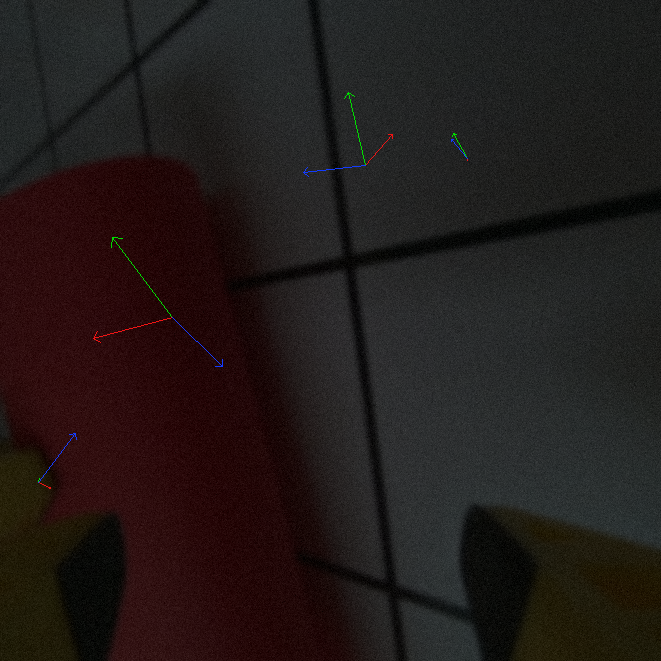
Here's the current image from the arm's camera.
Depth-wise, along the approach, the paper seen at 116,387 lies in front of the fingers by 69 mm.
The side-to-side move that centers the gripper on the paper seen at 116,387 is 51 mm to the left.
